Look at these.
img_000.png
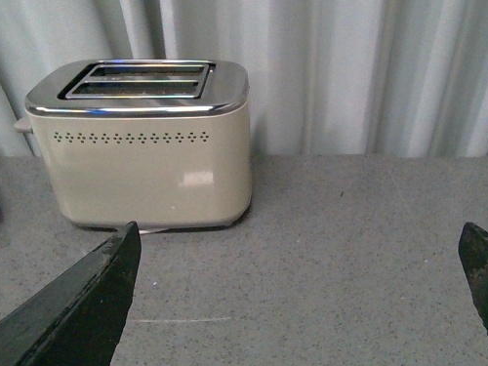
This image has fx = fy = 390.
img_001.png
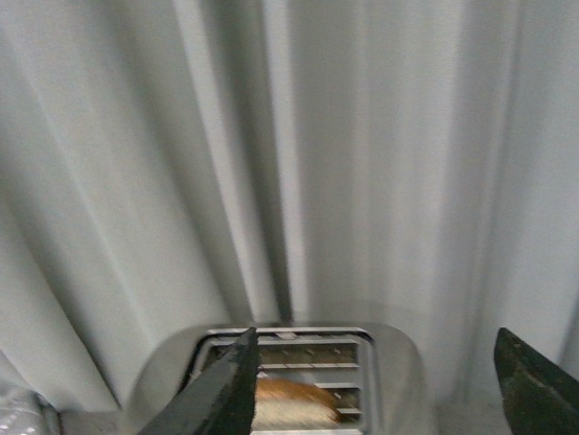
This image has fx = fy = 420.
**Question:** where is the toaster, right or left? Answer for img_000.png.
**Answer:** left

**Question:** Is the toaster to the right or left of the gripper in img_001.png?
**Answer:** right

